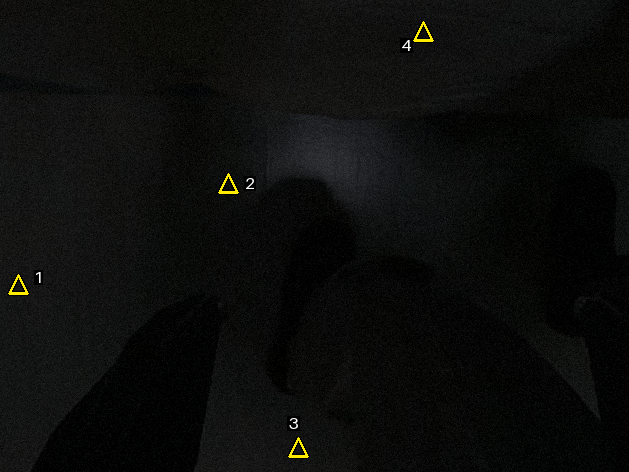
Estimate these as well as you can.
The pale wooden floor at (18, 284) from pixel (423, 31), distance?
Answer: 52.7 centimeters
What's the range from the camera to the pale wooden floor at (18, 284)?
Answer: 60.8 centimeters
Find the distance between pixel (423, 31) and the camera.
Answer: 22.1 centimeters
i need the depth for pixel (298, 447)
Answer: 65.2 centimeters
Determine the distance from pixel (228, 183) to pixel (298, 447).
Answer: 29.9 centimeters
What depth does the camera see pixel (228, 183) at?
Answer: 60.5 centimeters
